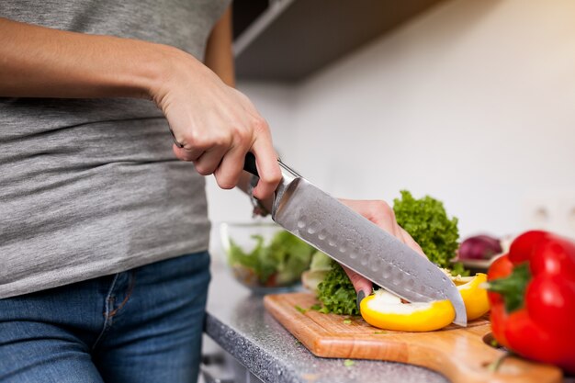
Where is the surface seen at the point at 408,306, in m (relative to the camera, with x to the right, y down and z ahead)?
(0.15, 0.14, 0.66)

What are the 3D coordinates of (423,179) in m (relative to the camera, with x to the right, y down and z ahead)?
(0.42, -0.04, 1.66)

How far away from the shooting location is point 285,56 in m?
2.15

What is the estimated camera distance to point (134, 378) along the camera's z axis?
2.62 ft

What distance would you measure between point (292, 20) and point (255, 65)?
23.1 inches

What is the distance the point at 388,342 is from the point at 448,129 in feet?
3.46

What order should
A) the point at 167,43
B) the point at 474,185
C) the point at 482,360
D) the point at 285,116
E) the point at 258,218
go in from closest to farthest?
the point at 482,360 → the point at 167,43 → the point at 474,185 → the point at 258,218 → the point at 285,116

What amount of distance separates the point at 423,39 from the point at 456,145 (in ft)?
1.19

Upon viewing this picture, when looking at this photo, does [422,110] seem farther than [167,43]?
Yes

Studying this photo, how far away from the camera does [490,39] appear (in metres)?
1.38

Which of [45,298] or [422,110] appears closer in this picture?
[45,298]

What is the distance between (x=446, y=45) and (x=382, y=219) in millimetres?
968

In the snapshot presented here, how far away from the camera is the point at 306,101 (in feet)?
8.28

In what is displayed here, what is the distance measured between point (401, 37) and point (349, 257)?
1.24 meters

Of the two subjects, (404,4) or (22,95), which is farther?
(404,4)

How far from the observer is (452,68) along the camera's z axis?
1.52 meters

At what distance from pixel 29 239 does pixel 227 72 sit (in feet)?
1.79

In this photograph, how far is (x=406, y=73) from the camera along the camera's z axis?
5.67 feet

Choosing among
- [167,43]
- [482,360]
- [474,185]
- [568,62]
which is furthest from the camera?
[474,185]

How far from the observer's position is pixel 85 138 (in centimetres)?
71

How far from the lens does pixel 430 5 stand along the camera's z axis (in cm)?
158

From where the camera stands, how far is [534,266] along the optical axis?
517 mm

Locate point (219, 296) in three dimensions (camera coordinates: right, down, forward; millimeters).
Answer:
(-154, 236, 1203)
